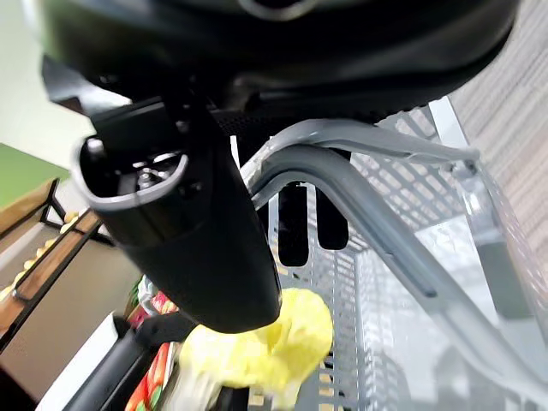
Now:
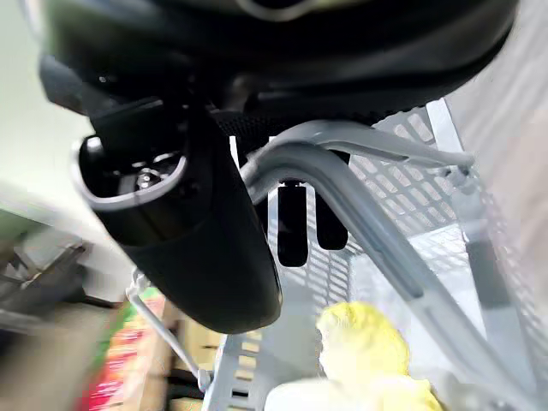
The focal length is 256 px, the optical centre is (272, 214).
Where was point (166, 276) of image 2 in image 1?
on the gripper
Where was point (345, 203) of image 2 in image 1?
moved
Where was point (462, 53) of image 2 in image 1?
on the gripper
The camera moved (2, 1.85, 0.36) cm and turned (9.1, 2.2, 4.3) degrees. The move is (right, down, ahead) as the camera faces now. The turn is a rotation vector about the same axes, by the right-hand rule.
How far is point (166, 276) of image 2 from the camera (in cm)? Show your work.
Match in image 1: it moves with the camera, so can't triangulate
Depth by eye ≈ 6.7 cm
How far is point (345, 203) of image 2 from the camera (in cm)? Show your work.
Match in image 1: it moved, so can't triangulate
Depth by eye ≈ 8.3 cm
